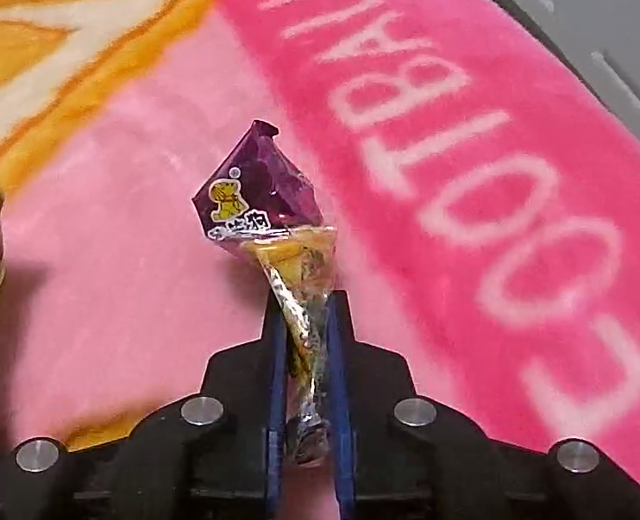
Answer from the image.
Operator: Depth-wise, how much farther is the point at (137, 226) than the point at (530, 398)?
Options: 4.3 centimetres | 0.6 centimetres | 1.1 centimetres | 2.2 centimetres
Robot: 4.3 centimetres
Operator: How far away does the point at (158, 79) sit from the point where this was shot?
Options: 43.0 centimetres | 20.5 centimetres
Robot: 20.5 centimetres
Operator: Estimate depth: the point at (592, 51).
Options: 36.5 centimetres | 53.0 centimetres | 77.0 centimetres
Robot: 77.0 centimetres
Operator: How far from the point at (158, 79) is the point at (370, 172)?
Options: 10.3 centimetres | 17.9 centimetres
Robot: 10.3 centimetres
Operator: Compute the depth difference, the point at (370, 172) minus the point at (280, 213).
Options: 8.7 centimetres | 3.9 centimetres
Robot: 3.9 centimetres
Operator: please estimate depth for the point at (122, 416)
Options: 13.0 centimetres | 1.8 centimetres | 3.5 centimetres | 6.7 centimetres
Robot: 13.0 centimetres
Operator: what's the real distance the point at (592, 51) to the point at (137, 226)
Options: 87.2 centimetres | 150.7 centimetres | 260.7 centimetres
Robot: 87.2 centimetres
